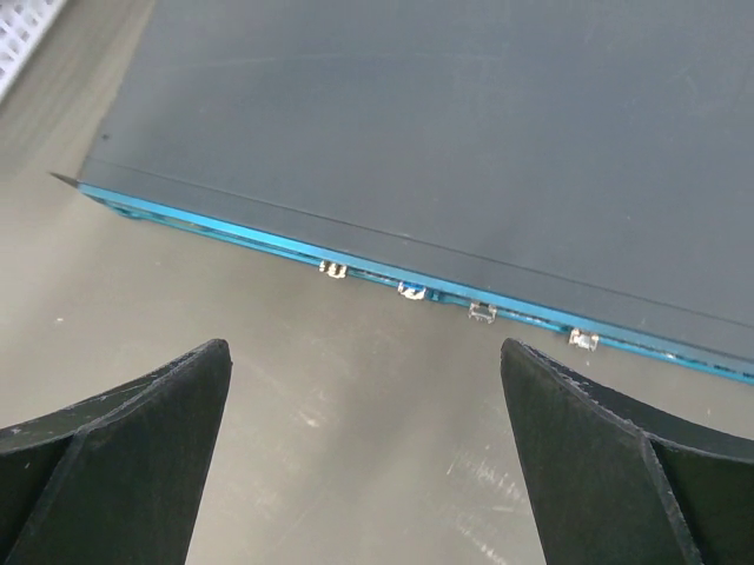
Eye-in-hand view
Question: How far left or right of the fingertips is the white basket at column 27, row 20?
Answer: Left by 9.1 inches

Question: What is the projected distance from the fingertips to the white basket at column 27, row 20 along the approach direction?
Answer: 10.1 inches

